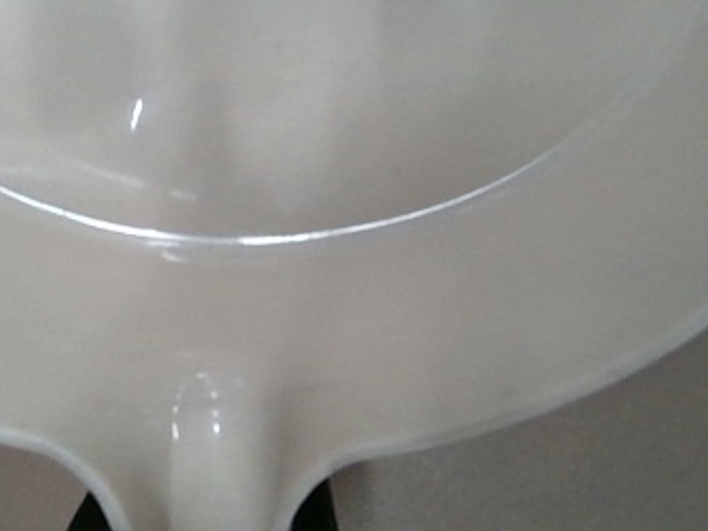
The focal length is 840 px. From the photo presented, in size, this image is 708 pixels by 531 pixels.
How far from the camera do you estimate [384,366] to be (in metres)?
0.158

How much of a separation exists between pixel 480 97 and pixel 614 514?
10.9cm

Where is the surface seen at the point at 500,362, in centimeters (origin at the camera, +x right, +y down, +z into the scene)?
(2.6, 1.7, 15.2)

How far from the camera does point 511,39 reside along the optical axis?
17.1 cm

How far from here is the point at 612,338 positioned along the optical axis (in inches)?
5.80

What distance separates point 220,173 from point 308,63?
3.1cm

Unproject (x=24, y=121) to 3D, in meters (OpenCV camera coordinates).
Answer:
(-0.071, -0.031, 0.174)

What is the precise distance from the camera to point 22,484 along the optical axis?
0.215 m

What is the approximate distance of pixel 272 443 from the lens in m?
0.146

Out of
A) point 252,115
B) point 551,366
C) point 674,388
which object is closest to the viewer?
point 551,366

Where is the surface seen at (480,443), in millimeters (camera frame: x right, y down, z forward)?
(30, 43, 206)

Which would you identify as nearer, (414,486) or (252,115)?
(252,115)

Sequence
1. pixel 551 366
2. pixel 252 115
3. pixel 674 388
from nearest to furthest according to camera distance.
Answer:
pixel 551 366
pixel 252 115
pixel 674 388

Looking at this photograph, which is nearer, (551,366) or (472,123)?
(551,366)

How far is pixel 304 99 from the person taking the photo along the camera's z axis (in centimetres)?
17.5

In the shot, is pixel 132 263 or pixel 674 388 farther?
pixel 674 388

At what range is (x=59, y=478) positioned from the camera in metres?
0.214

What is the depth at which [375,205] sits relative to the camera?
0.184 meters

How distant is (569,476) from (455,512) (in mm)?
29

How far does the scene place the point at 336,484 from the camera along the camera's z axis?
0.213 m

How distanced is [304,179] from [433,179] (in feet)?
0.091

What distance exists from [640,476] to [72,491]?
0.143 meters

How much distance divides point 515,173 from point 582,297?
0.036m
